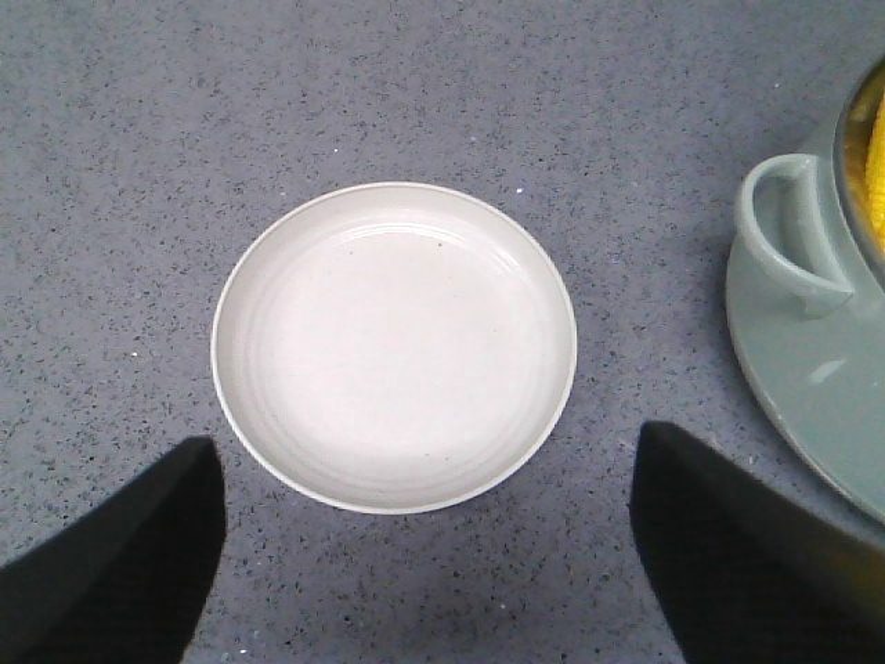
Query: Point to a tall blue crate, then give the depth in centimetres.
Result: I can't answer that: there isn't a tall blue crate in the photo.
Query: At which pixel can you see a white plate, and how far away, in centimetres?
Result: column 394, row 347, 38.3 cm
